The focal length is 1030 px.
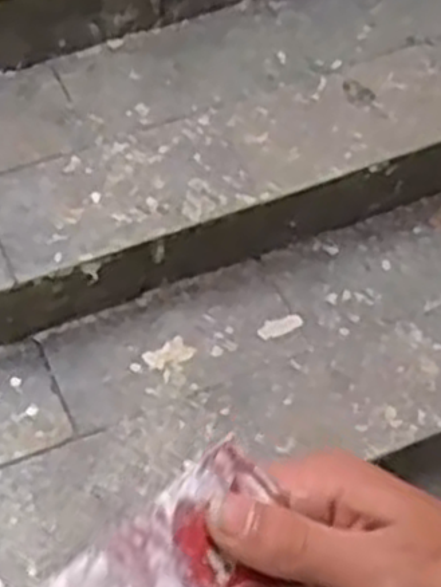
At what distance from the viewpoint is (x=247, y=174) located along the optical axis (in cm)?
121.8

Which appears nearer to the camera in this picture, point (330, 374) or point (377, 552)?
point (377, 552)

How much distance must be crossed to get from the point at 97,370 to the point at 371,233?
1.333 feet

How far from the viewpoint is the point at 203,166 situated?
47.97 inches

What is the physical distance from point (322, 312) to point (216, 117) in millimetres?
275

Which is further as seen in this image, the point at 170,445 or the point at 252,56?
the point at 252,56

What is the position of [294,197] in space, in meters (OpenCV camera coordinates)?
(0.088, -0.115, 1.239)

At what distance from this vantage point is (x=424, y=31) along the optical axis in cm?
135.3

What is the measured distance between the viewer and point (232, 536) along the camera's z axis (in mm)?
337

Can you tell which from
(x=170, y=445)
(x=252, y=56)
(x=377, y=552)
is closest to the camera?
(x=377, y=552)

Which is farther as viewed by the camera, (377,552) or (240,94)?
(240,94)

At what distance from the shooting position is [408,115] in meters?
1.281

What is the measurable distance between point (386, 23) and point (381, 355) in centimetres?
43.9

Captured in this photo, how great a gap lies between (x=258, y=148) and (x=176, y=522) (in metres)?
0.937

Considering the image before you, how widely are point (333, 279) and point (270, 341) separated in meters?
0.124

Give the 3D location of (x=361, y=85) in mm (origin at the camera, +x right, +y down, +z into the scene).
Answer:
(175, -261, 1302)

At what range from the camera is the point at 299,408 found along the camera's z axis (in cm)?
122.2

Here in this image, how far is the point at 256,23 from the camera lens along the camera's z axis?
4.429ft

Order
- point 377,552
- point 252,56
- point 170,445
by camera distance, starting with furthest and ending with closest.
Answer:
point 252,56 → point 170,445 → point 377,552

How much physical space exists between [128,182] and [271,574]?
894 millimetres

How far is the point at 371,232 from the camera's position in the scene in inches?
53.30

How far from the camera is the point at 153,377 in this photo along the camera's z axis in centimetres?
122.2

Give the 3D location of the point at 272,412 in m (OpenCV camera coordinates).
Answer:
(0.061, 0.140, 1.219)
